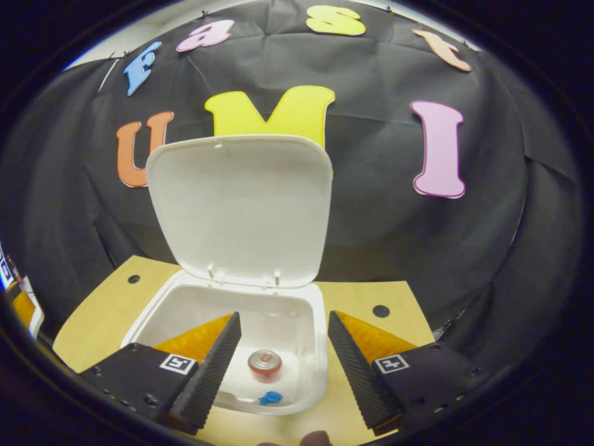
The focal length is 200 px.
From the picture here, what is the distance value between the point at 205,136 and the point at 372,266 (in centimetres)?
64.3

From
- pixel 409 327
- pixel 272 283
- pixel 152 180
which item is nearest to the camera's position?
pixel 152 180

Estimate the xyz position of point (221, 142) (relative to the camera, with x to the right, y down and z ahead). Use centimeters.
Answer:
(-6.2, -7.7, 14.4)

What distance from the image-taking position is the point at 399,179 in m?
0.429

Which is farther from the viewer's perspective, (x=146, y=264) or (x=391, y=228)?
(x=146, y=264)

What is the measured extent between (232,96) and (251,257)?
485 mm

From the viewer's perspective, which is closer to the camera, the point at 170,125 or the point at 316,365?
the point at 316,365

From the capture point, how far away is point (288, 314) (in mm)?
237

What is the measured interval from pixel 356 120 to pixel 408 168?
181 mm

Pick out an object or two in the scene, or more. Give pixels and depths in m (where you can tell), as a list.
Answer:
- white bin (159, 309): 0.164 m
- tabletop (380, 311): 0.476 m
- wooden table (91, 315)
- red pop can (265, 365)
- small blue scrap (271, 397)

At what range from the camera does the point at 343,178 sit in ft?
1.505

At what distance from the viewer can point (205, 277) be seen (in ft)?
0.746

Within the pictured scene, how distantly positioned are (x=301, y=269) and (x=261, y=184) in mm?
117

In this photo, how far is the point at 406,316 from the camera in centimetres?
44.9

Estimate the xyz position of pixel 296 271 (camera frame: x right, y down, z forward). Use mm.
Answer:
(0, 62, 221)

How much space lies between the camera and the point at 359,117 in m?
0.396

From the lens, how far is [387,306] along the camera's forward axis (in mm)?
492

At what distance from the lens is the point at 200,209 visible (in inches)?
7.07
